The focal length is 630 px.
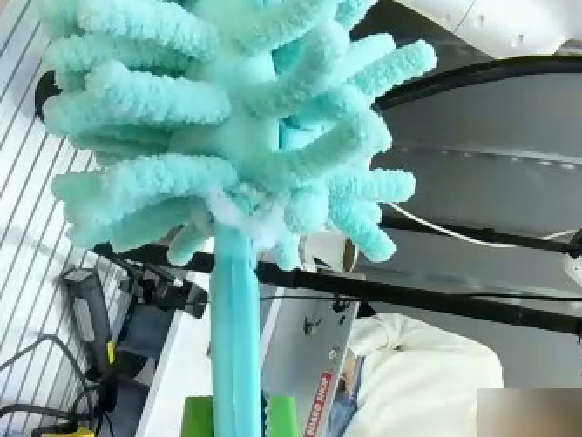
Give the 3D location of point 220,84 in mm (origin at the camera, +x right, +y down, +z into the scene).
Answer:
(-14, -28, 126)

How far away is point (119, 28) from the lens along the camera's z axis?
0.372 feet

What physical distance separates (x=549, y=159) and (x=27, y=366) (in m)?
2.583

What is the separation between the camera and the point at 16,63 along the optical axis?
0.566m

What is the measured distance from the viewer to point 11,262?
0.589m

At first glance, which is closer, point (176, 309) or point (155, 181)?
point (155, 181)

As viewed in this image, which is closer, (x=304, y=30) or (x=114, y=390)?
(x=304, y=30)

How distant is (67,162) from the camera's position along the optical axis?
2.134 ft

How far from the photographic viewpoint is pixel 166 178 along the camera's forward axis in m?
0.115

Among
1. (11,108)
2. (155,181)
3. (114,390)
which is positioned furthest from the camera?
(114,390)

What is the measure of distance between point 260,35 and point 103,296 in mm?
638

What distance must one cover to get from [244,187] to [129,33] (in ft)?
0.124

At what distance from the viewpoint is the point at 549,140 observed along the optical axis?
8.983ft

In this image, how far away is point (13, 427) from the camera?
23.30 inches

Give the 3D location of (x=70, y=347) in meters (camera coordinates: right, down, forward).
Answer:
(-0.251, 0.145, 0.675)

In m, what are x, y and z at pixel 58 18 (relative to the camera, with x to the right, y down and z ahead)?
(-0.048, -0.044, 0.124)

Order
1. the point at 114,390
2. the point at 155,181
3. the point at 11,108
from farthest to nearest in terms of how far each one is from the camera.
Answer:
the point at 114,390 > the point at 11,108 > the point at 155,181

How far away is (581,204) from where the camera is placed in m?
2.595

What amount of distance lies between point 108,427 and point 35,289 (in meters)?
0.207

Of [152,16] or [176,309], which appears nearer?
[152,16]

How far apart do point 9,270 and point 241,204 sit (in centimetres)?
53.9

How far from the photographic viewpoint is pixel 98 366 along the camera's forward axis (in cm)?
71.0
